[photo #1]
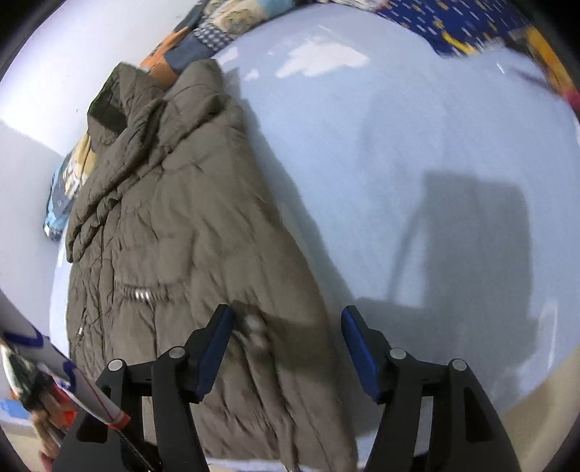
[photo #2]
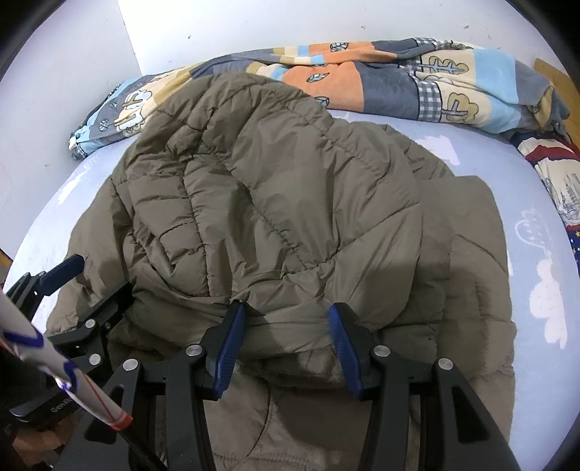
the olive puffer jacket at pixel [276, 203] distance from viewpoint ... 135mm
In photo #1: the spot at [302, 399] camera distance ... 102mm
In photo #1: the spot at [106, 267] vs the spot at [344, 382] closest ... the spot at [344, 382]
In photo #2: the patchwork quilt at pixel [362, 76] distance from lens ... 325mm
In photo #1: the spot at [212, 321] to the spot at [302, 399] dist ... 64mm
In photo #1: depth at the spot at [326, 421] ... 93mm
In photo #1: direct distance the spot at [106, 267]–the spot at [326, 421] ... 304mm
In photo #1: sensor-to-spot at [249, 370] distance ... 115mm
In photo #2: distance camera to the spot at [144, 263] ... 123mm
